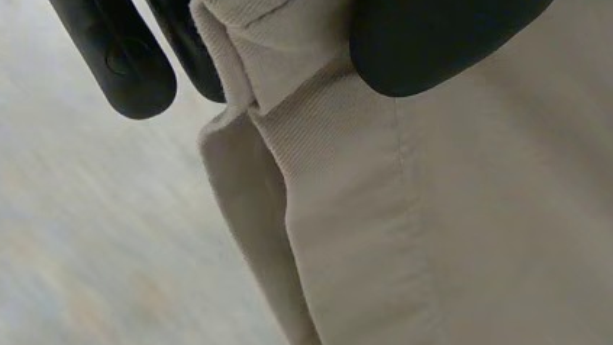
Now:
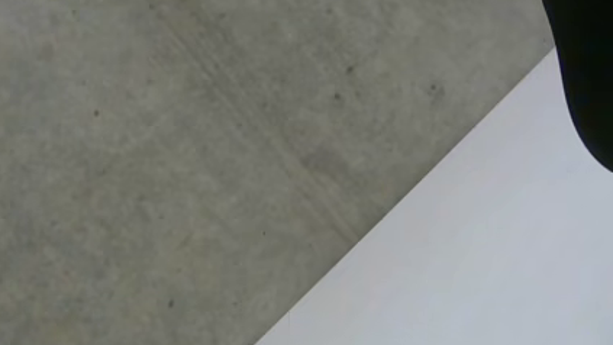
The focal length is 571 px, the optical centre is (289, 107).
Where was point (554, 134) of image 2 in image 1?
out of view
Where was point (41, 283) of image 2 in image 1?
out of view
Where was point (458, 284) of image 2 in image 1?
out of view
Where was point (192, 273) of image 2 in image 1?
out of view
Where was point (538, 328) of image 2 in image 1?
out of view
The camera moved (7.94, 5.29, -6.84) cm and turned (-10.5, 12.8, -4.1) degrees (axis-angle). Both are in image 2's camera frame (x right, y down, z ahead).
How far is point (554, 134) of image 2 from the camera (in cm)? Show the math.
In image 1: out of view, so can't triangulate
Estimated depth ≈ 56.4 cm
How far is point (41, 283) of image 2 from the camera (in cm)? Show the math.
In image 1: out of view, so can't triangulate
Estimated depth ≈ 60.1 cm
